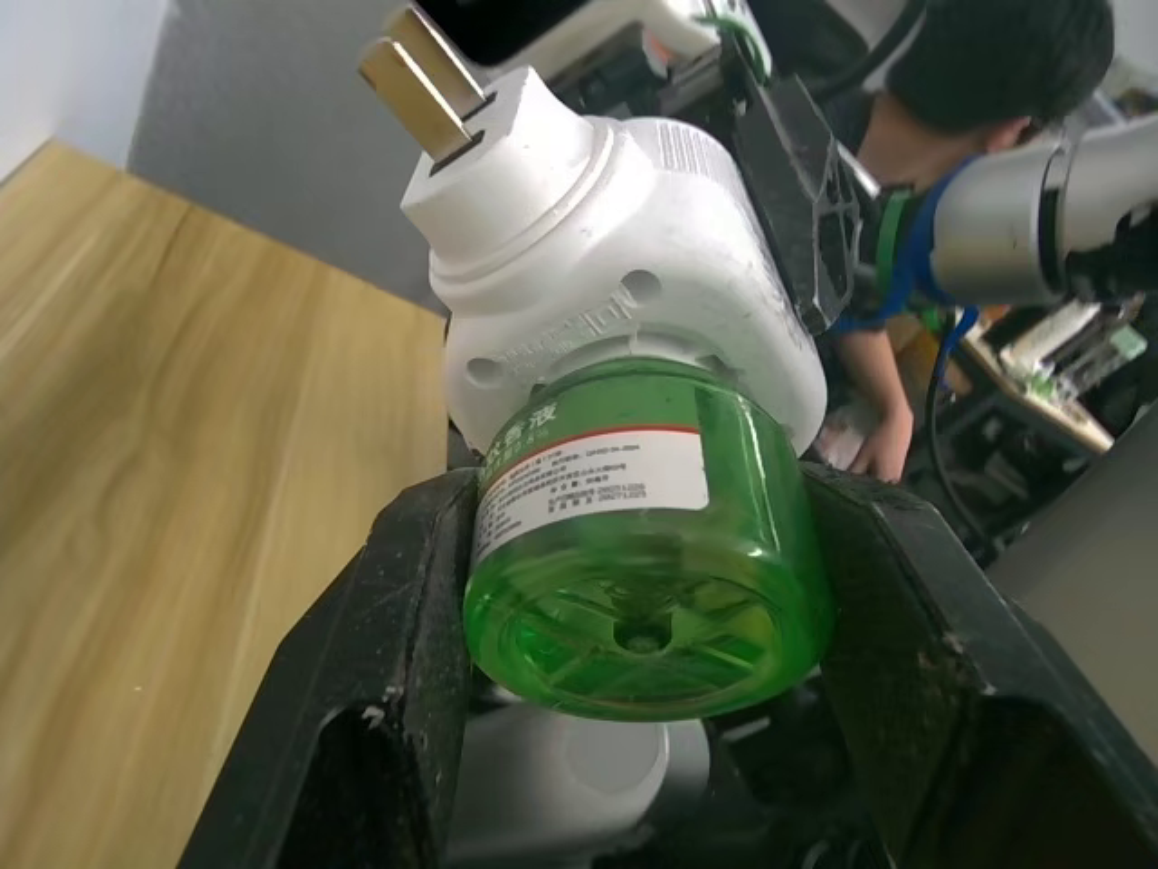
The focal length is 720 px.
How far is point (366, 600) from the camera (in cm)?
6.5
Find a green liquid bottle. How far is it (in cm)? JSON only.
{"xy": [648, 587], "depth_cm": 7.3}
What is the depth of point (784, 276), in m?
0.101
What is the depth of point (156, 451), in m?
0.356
